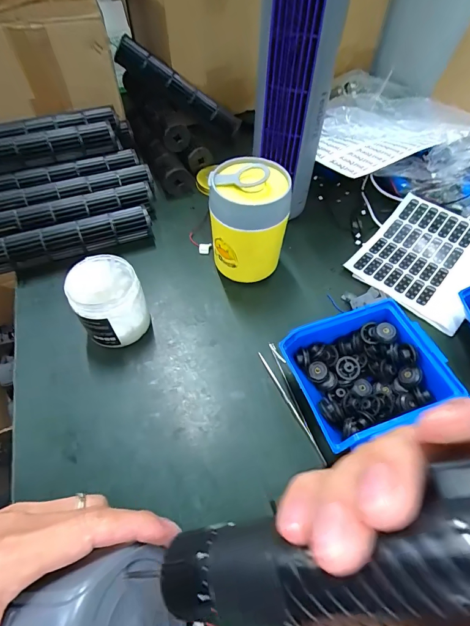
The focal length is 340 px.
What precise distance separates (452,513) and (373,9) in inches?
35.67

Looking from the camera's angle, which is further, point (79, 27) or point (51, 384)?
point (79, 27)

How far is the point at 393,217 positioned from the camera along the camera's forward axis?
526 mm

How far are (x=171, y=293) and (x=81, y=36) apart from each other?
42.8 centimetres

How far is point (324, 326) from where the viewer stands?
1.157ft

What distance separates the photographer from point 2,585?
16.8 centimetres

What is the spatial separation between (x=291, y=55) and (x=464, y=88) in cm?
46.8

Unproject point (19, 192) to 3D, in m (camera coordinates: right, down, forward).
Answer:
(-0.323, -0.181, 0.516)

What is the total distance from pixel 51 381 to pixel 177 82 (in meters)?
0.56

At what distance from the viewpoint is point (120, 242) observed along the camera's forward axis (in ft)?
1.63

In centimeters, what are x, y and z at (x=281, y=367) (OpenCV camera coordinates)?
(5.3, 6.3, 39.8)

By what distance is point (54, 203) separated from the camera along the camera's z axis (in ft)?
1.62

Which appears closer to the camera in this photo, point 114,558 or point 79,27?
point 114,558

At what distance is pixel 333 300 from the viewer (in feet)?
1.48

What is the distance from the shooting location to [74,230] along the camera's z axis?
1.548 ft

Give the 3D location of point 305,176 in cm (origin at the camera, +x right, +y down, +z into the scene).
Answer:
(9.9, -19.1, 48.2)

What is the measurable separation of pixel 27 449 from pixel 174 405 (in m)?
0.15

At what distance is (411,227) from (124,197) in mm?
434

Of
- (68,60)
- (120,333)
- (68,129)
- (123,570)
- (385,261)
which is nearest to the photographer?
(123,570)

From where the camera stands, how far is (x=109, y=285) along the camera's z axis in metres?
0.39

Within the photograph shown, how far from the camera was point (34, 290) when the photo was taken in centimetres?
44.8

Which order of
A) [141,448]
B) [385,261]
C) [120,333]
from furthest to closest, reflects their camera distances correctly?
[385,261] → [120,333] → [141,448]

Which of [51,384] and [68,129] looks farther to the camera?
[68,129]
